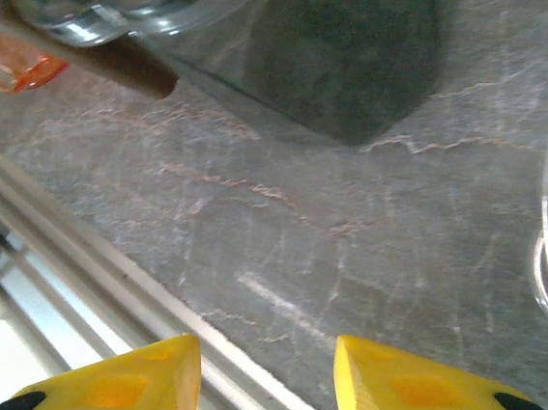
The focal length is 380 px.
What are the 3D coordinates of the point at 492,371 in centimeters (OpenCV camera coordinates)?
(6.9, 5.3, 11.8)

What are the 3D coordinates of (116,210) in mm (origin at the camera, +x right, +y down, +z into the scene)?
(-89, 3, 211)

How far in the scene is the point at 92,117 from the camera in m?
0.230

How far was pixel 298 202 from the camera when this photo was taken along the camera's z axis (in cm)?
15.7

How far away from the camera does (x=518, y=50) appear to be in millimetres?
124

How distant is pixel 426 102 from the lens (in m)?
0.137

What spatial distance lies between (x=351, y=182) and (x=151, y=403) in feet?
0.356

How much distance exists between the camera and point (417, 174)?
0.445ft

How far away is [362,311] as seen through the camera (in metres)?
0.140

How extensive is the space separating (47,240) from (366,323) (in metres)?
0.211

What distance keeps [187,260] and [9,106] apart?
0.214 meters

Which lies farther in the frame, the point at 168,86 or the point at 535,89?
the point at 168,86

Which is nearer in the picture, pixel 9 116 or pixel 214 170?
pixel 214 170

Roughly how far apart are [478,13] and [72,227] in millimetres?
234

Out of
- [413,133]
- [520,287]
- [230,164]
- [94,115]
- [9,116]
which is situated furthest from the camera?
[9,116]

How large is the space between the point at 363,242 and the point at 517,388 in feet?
0.212

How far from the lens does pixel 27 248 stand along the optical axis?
25.2 cm

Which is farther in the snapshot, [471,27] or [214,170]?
[214,170]

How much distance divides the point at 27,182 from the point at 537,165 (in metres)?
0.291

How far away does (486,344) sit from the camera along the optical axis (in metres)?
0.120

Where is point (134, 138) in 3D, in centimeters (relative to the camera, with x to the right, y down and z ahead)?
(-7.8, -3.7, 21.0)

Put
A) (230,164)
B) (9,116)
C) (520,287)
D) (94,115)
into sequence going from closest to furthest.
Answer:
(520,287)
(230,164)
(94,115)
(9,116)

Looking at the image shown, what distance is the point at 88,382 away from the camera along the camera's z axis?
0.067 m
